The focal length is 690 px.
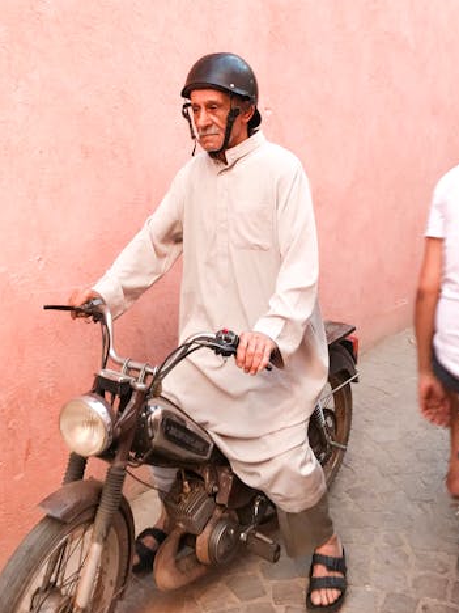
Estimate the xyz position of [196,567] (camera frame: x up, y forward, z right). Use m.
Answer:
(-1.02, 2.77, -0.13)

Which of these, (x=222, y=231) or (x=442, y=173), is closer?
(x=222, y=231)

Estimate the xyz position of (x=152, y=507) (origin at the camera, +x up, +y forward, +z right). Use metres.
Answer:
(-0.99, 3.45, -0.38)

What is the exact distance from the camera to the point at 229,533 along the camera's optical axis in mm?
2690

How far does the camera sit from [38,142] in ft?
8.61

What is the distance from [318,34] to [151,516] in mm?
3031

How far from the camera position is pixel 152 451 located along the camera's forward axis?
2.28 meters

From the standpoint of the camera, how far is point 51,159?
2688 mm

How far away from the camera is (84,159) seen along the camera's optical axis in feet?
9.27

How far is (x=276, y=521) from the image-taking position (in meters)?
3.14

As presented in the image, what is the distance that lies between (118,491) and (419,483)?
203cm

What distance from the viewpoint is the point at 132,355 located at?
3270 mm

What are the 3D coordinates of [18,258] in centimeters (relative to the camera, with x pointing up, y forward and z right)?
(19, 264, -82)

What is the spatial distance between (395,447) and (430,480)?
347 millimetres

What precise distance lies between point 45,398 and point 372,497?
5.70ft

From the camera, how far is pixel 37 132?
8.57 ft

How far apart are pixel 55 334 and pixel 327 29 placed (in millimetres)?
2791

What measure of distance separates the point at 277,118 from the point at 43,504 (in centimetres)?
279

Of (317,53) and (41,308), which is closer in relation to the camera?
(41,308)

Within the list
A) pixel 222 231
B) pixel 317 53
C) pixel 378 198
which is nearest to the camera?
pixel 222 231

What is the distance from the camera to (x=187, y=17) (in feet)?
10.6

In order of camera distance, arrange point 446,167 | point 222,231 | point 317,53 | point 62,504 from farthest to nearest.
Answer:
point 446,167 > point 317,53 > point 222,231 > point 62,504

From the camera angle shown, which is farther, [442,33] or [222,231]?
[442,33]
